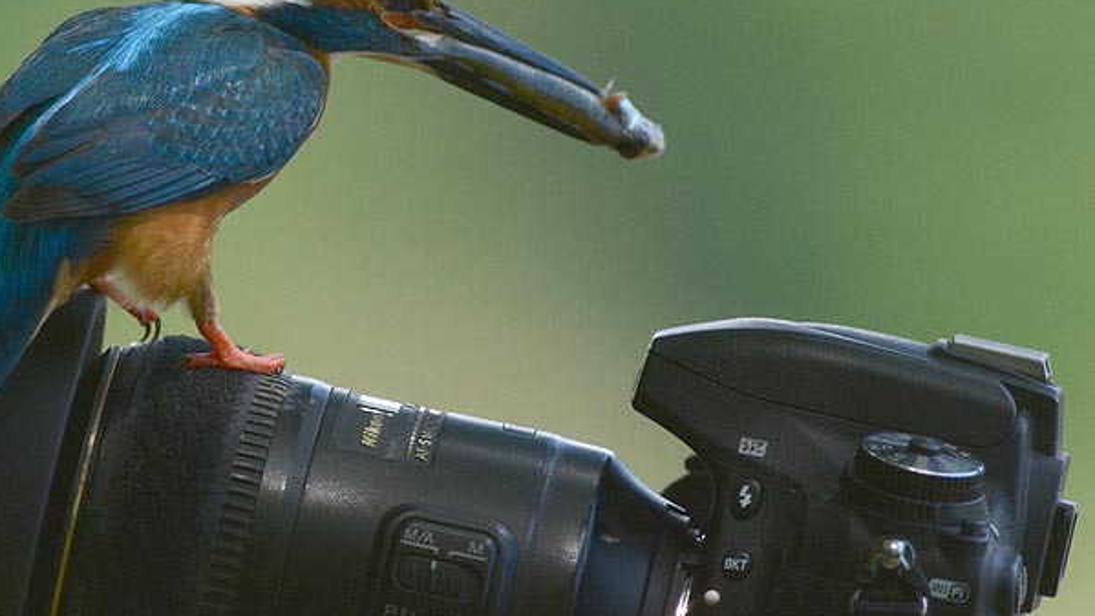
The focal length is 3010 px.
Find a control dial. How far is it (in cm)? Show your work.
Location: (918, 468)
Edges: (856, 456), (982, 481)
Size in the image = √((982 − 856)² + (481 − 456)²) = 128 px
Actual size ≈ 2.4 cm
Distance = focal length × actual size / size in the image = 3010 × 2.4 / 128 = 56.4 cm
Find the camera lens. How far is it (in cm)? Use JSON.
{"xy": [344, 604], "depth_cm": 56.4}
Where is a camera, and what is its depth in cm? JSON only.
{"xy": [465, 587], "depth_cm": 56.4}
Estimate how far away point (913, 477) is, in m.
0.554
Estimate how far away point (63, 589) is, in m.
0.563
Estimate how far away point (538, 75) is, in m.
0.603
